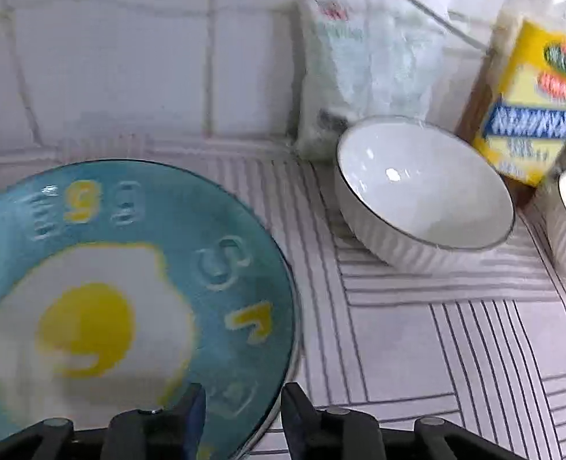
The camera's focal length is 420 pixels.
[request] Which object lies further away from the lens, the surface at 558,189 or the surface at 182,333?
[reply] The surface at 558,189 is farther.
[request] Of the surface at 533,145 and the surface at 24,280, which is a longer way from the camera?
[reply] That would be the surface at 533,145.
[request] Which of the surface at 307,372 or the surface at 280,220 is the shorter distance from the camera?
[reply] The surface at 307,372 is closest.
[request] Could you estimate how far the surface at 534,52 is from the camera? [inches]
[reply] Estimated at 9.2 inches.
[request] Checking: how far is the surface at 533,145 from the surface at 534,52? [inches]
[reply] Straight line: 3.0 inches.
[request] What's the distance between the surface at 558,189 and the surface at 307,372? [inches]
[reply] Looks like 8.3 inches.
